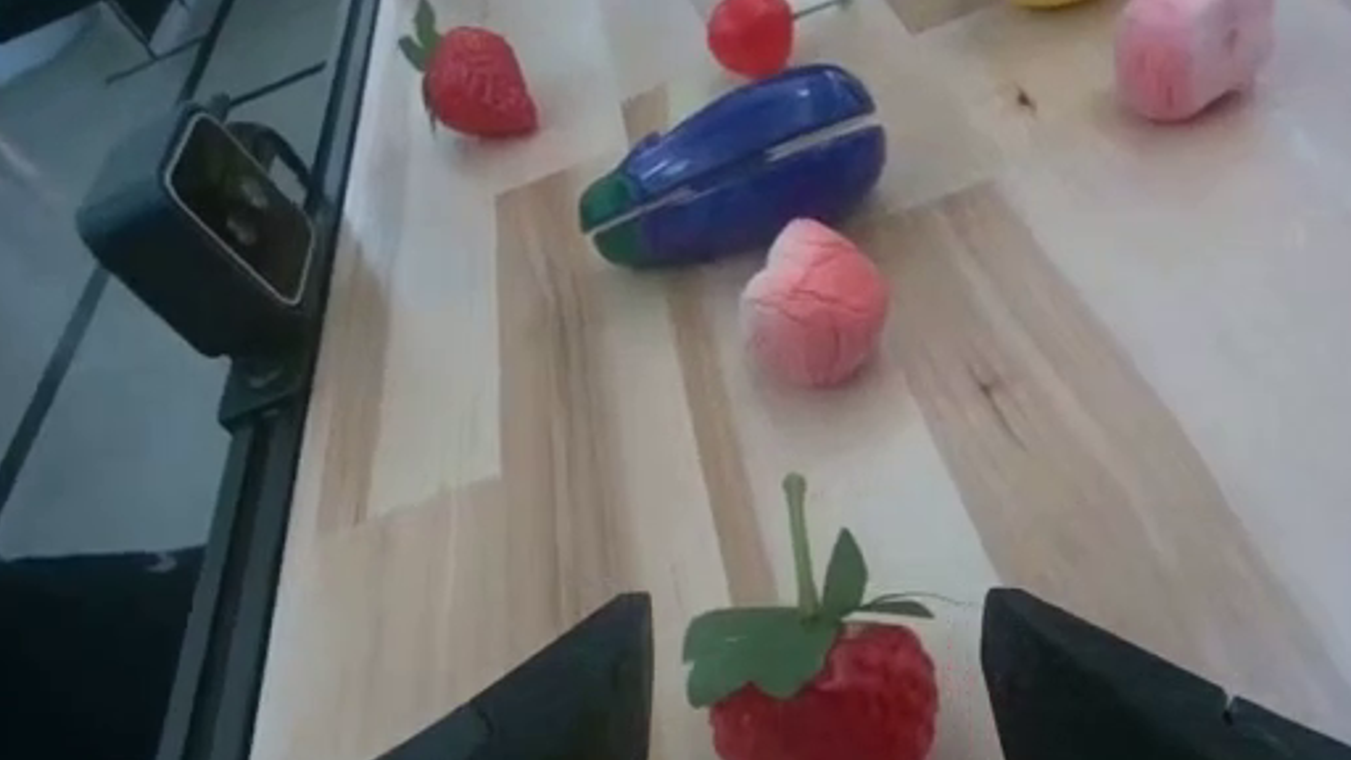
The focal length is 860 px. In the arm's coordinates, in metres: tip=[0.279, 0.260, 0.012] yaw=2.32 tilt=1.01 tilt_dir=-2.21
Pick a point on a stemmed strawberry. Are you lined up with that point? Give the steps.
Stemmed strawberry: at (816, 713)
Going straight down, the gripper lands at: (826, 628)
Error right in the image ≈ -0.002 m
Error up in the image ≈ -0.010 m
Image right, in the arm's axes = (cos(yaw), sin(yaw)) = (cos(2.32), sin(2.32)) = (-0.681, 0.732)
Image up, in the arm's axes = (-sin(yaw), cos(yaw)) = (-0.732, -0.681)
Move = error right × image right + error up × image up = -0.002 × (-0.681, 0.732) + (-0.010) × (-0.732, -0.681) = (0.009, 0.005) m
New position = tip + move = (0.279, 0.260) + (0.009, 0.005) = (0.288, 0.265) m
Distance to move = √(0.009² + 0.005²) = 0.010 m
Lined up (within 0.02 m)? 0.010 < 0.02, so yes
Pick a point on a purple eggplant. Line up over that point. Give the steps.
Purple eggplant: at (742, 164)
Going straight down, the gripper lands at: (826, 628)
Error right in the image ≈ -0.015 m
Error up in the image ≈ 0.116 m
Image right, in the arm's axes = (cos(yaw), sin(yaw)) = (cos(2.32), sin(2.32)) = (-0.681, 0.732)
Image up, in the arm's axes = (-sin(yaw), cos(yaw)) = (-0.732, -0.681)
Move = error right × image right + error up × image up = -0.015 × (-0.681, 0.732) + 0.116 × (-0.732, -0.681) = (-0.075, -0.090) m
New position = tip + move = (0.279, 0.260) + (-0.075, -0.090) = (0.204, 0.170) m
Distance to move = √((-0.075)² + (-0.090)²) = 0.117 m
Lined up to begin with (within 0.02 m)? 0.117 ≥ 0.02, so no
